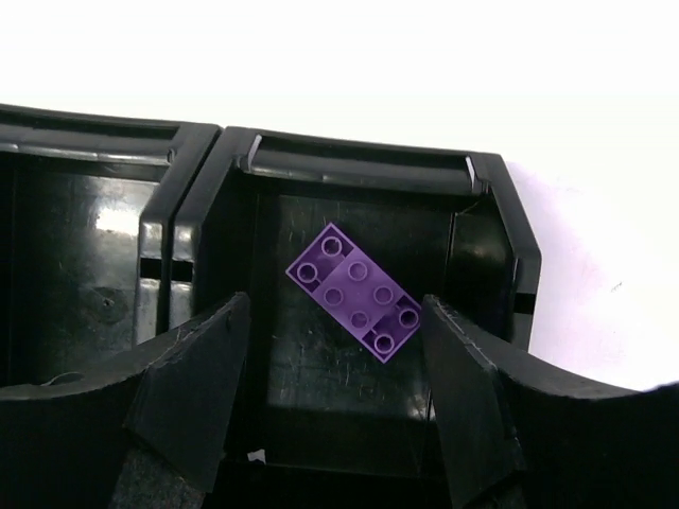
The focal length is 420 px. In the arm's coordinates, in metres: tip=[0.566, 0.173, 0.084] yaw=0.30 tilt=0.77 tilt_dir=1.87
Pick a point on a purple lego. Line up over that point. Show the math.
Purple lego: at (333, 270)
Where the gripper would land: (336, 283)
Offset right in the picture ≈ -0.001 m
Offset up in the picture ≈ 0.006 m
Picture right, in the arm's axes = (cos(yaw), sin(yaw)) = (cos(0.30), sin(0.30)) = (0.955, 0.296)
Picture up, in the arm's axes = (-sin(yaw), cos(yaw)) = (-0.296, 0.955)
Move = offset right * picture right + offset up * picture up = -0.001 * (0.955, 0.296) + 0.006 * (-0.296, 0.955) = (-0.003, 0.005) m
New position = tip + move = (0.566, 0.173) + (-0.003, 0.005) = (0.563, 0.178) m
Length of the move = sqrt((-0.003)^2 + 0.005^2) = 0.006 m
Lined up already (within 0.02 m)? 0.006 < 0.02, so yes
